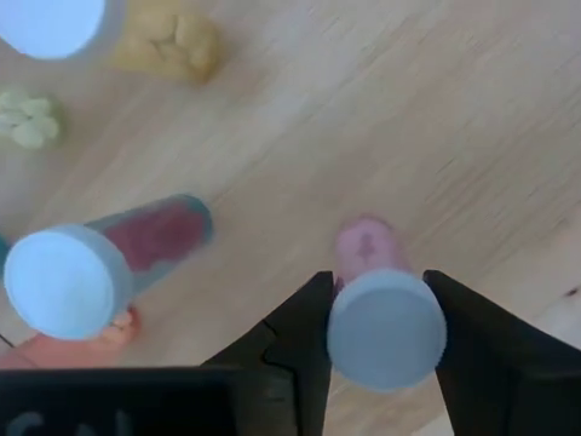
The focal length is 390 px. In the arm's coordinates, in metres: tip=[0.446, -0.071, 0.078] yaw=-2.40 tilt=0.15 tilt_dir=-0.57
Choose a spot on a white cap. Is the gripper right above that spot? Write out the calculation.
White cap: pixel (67, 273)
Going straight down, the gripper lands at: (377, 290)
Error right in the picture ≈ -0.069 m
Error up in the picture ≈ 0.013 m
Picture right, in the arm's axes = (cos(yaw), sin(yaw)) = (cos(-2.40), sin(-2.40)) = (-0.737, -0.675)
Picture up, in the arm's axes = (-sin(yaw), cos(yaw)) = (0.675, -0.737)
Move = error right × picture right + error up × picture up = -0.069 × (-0.737, -0.675) + 0.013 × (0.675, -0.737) = (0.060, 0.037) m
Target = tip + move = (0.446, -0.071) + (0.060, 0.037) = (0.506, -0.034) m
Distance to move = √(0.060² + 0.037²) = 0.070 m
Lined up (within 0.02 m)? 0.070 ≥ 0.02, so no
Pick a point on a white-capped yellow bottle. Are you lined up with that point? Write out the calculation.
White-capped yellow bottle: pixel (150, 35)
Going straight down, the gripper lands at: (377, 290)
Error right in the picture ≈ -0.066 m
Error up in the picture ≈ 0.071 m
Picture right, in the arm's axes = (cos(yaw), sin(yaw)) = (cos(-2.40), sin(-2.40)) = (-0.737, -0.675)
Picture up, in the arm's axes = (-sin(yaw), cos(yaw)) = (0.675, -0.737)
Move = error right × picture right + error up × picture up = -0.066 × (-0.737, -0.675) + 0.071 × (0.675, -0.737) = (0.097, -0.008) m
Target = tip + move = (0.446, -0.071) + (0.097, -0.008) = (0.543, -0.079) m
Distance to move = √(0.097² + (-0.008)²) = 0.097 m
Lined up (within 0.02 m)? 0.097 ≥ 0.02, so no
